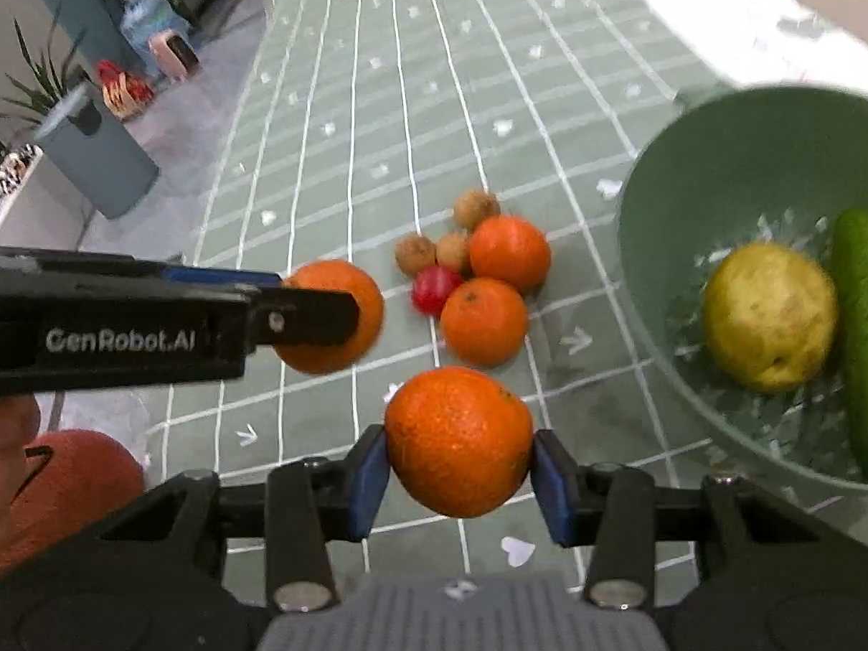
Quick check: the orange at pixel <460, 437> wider than 6 cm? Format: JSON -> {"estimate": false}
which is deeper the orange at pixel <460, 437> or the yellow fruit at pixel <770, 301>
Format: JSON -> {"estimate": "yellow fruit"}
